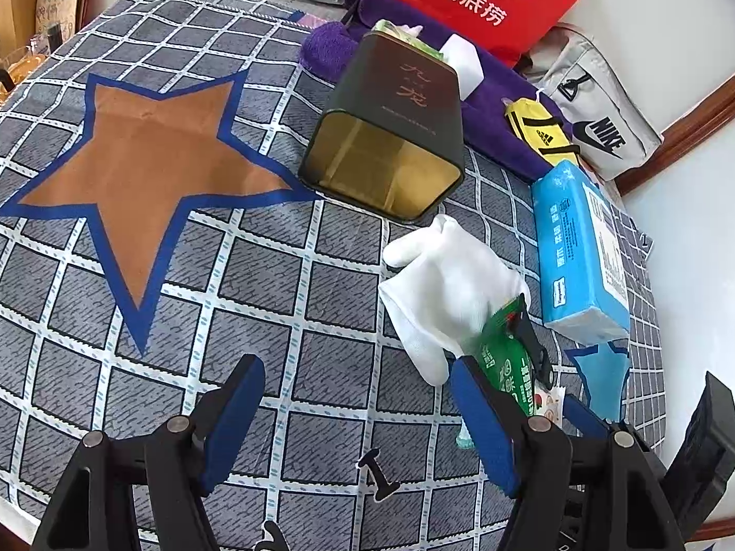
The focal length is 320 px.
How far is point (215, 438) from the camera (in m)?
0.07
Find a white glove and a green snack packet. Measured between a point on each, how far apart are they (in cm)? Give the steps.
White glove: at (439, 302), depth ≈ 16.4 cm
Green snack packet: at (503, 358), depth ≈ 17.0 cm
Offset in the image plane ≈ 5.5 cm
Depth offset = 17.0 - 16.4 = 0.6 cm
Distance = sqrt(offset in the image plane^2 + depth offset^2) = sqrt(5.5^2 + 0.6^2) = 5.5 cm
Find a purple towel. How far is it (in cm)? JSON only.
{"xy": [327, 51], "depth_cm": 20.4}
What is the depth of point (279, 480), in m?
0.12
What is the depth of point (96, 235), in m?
0.12
